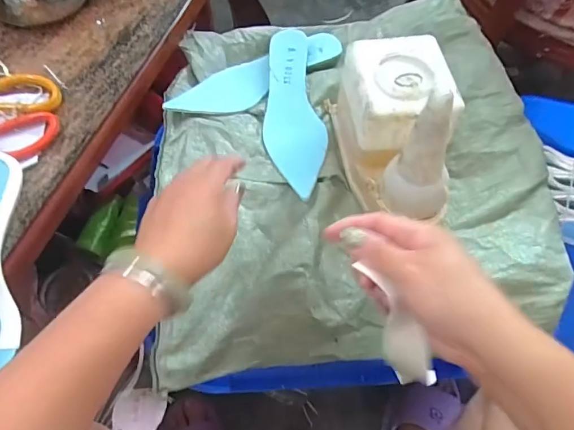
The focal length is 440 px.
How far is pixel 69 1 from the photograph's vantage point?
0.54 m

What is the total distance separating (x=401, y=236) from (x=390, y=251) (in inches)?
0.73

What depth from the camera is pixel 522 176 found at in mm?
512

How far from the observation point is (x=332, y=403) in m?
0.78

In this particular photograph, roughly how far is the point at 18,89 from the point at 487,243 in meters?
0.55

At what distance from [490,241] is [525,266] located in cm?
4.2

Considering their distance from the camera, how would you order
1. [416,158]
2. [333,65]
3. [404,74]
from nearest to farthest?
1. [416,158]
2. [404,74]
3. [333,65]

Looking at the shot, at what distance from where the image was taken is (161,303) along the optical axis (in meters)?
0.32

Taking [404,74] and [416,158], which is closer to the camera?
[416,158]

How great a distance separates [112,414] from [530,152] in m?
0.72

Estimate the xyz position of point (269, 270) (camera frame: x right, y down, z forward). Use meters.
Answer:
(-0.019, 0.058, 0.463)

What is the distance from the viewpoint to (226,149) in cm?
54.2

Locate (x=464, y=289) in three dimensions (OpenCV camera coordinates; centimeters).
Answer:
(11.1, 4.7, 27.5)

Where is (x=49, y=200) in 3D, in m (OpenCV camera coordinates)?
(-0.243, -0.015, 0.449)

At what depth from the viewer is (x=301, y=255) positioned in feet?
1.52

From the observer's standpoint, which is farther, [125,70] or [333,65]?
[333,65]

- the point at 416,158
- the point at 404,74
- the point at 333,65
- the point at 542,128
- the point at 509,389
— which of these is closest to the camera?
the point at 509,389

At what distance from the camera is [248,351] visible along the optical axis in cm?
47.1

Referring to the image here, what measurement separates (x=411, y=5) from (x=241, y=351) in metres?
0.52

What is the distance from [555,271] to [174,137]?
45.8 centimetres

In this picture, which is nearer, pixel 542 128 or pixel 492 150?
pixel 492 150

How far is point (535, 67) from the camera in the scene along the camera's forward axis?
3.760 feet

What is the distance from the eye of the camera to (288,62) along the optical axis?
23.02 inches
